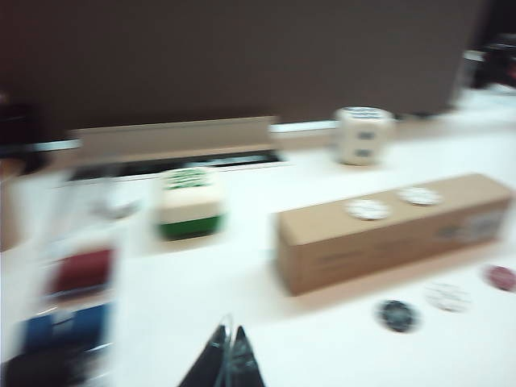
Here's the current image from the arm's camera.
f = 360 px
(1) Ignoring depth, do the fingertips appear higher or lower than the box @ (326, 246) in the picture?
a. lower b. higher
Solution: a. lower
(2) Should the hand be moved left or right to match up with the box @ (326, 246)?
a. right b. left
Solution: a. right
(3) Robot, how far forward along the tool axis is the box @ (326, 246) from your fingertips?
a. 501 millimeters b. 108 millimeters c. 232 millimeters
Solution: c. 232 millimeters
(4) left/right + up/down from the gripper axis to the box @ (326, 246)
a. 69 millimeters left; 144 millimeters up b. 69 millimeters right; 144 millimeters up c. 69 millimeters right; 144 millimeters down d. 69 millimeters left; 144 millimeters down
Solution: c. 69 millimeters right; 144 millimeters down
